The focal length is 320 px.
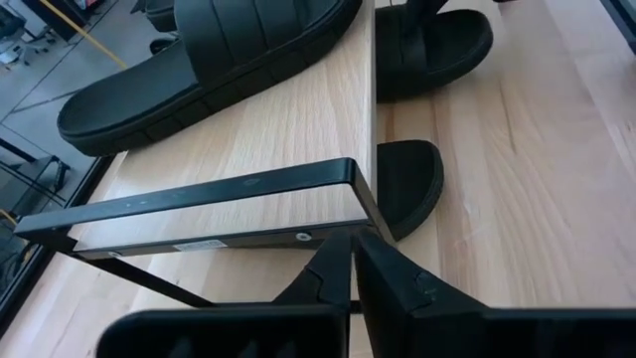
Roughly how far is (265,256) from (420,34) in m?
0.291

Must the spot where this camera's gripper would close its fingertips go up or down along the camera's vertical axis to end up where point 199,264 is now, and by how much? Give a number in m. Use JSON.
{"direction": "down", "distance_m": 0.072}

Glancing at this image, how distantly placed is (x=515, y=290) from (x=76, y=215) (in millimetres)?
272

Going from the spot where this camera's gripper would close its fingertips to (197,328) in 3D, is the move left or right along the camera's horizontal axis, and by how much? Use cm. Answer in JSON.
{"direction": "left", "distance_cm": 2.4}

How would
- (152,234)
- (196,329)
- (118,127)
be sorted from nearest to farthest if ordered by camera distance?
(196,329) → (152,234) → (118,127)

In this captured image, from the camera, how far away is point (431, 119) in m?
0.350

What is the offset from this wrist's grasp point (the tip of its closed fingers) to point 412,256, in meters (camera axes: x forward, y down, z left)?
(0.165, 0.044, -0.069)

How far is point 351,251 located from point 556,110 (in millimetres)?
314

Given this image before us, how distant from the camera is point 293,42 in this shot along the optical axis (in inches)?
7.66

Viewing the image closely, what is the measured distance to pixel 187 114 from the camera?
0.685 ft

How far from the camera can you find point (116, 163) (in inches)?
22.02

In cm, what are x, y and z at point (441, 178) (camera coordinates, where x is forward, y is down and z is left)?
(29.0, -0.4, -10.9)

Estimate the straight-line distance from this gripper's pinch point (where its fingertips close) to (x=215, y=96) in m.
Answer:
0.144

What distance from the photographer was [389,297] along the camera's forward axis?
0.219ft

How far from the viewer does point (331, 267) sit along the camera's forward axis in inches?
2.92

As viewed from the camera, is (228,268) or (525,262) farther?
(228,268)

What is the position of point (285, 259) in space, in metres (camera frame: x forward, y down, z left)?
(0.320, 0.076, 0.035)

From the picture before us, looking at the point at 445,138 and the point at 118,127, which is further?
the point at 445,138

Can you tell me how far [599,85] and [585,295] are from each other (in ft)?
0.669

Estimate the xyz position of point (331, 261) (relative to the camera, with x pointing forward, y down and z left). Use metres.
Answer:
(0.078, 0.019, -0.003)

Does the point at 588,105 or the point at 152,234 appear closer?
the point at 152,234

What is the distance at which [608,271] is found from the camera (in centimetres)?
21.8

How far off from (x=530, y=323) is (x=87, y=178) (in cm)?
64.5

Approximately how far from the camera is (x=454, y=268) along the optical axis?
0.257 metres

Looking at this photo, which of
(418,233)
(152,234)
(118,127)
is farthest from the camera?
(418,233)

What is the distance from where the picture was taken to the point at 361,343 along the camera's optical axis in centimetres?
25.1

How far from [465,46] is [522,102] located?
0.088m
